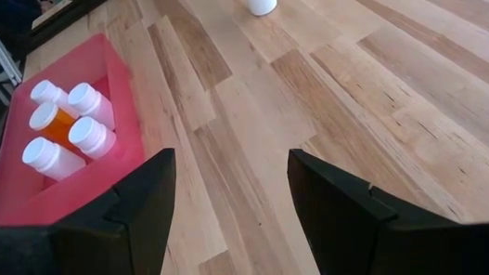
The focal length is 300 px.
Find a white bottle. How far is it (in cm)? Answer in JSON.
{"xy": [55, 162], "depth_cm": 37.3}
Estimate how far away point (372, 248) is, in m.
0.06
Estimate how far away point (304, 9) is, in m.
0.41
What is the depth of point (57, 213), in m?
0.36
